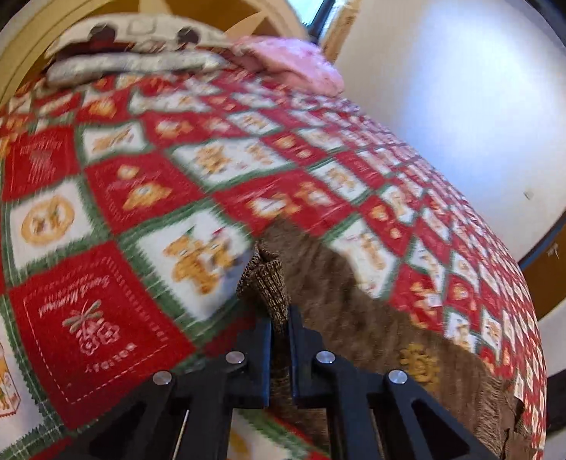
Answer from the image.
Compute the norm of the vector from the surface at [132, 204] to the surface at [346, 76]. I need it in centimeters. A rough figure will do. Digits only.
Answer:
209
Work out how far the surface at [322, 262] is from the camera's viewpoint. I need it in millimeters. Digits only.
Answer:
202
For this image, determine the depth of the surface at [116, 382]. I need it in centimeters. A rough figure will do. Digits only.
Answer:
8
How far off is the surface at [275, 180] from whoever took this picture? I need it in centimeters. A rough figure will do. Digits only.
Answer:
28
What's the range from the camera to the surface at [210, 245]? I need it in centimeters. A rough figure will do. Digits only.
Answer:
18
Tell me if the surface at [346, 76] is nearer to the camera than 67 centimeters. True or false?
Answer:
False
